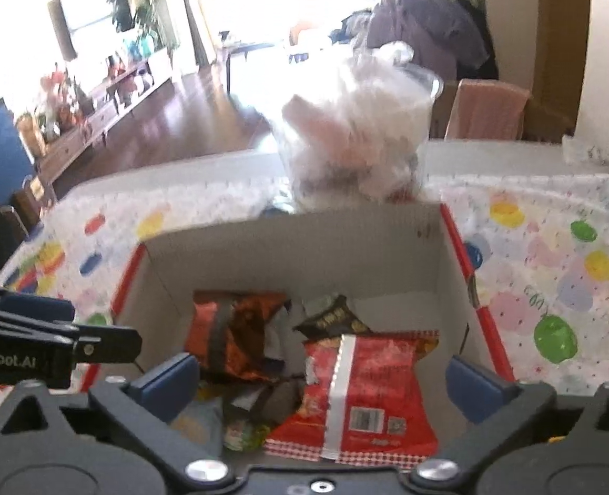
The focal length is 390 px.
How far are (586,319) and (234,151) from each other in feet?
8.011

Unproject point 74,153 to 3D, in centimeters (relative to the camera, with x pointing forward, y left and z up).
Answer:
(255.3, 175.0, 73.0)

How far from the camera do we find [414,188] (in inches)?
19.28

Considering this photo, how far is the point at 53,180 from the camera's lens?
7.769ft

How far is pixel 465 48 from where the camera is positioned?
1555mm

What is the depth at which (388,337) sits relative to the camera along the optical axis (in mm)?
257

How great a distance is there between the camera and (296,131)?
423 mm

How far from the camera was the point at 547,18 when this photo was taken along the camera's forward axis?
149.8 cm

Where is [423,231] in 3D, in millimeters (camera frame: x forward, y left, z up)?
(319, -100, 14)

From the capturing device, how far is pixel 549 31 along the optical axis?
154.0 cm

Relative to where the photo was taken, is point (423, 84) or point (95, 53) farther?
point (95, 53)

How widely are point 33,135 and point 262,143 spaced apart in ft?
5.382

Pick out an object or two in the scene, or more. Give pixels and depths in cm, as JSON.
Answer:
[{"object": "brown-orange packet", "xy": [233, 335], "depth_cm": 29.0}]

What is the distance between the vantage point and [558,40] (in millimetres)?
1556

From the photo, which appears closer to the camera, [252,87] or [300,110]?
[300,110]

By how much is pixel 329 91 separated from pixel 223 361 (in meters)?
0.291

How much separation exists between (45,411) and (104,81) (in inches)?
154.76

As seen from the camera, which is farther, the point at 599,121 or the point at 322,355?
the point at 599,121
